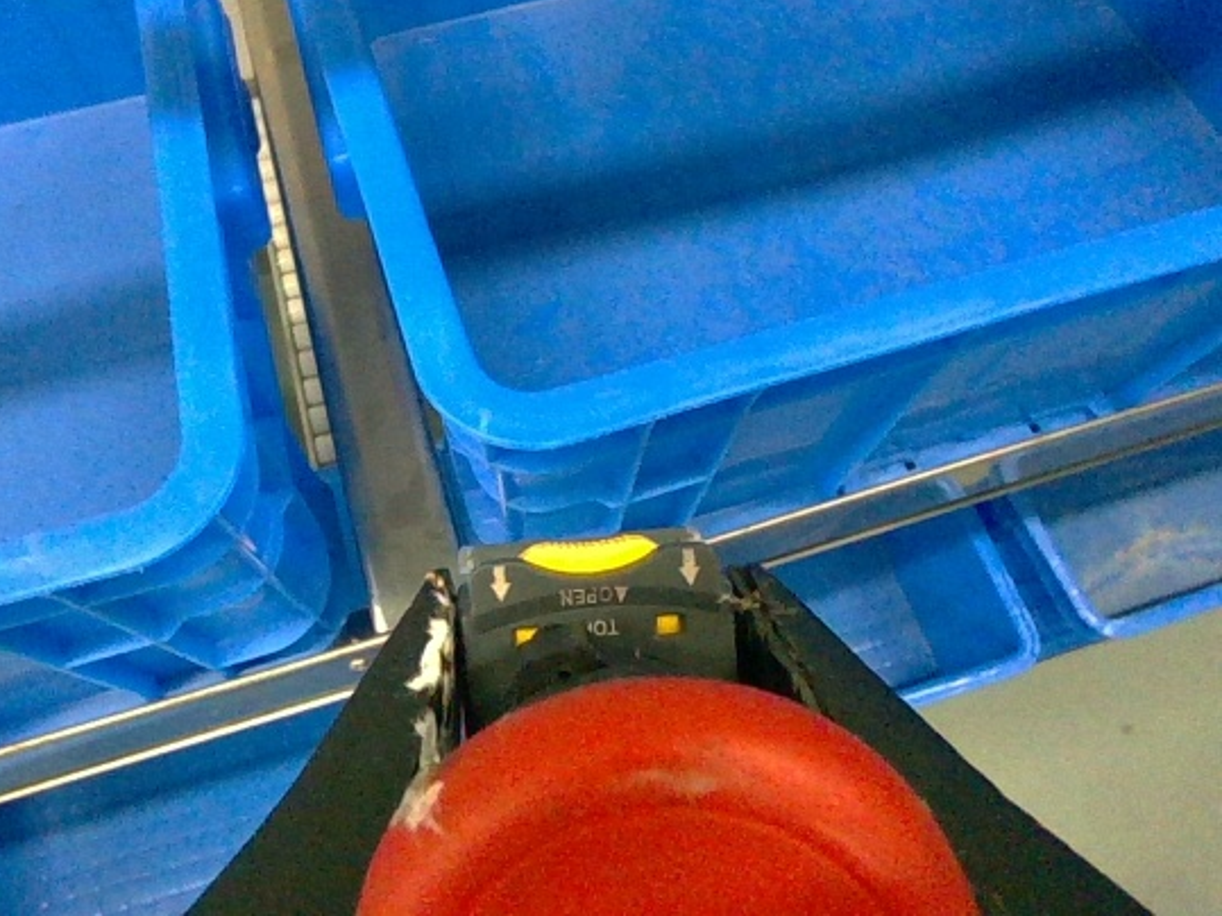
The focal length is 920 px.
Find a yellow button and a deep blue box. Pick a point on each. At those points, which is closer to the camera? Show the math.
Yellow button: pixel (604, 554), depth ≈ 9.1 cm
Deep blue box: pixel (51, 509), depth ≈ 37.9 cm
Depths: 9.1 < 37.9
Closer to the camera: yellow button
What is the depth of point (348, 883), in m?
0.060
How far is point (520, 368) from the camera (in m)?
0.401
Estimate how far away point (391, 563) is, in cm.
34.5
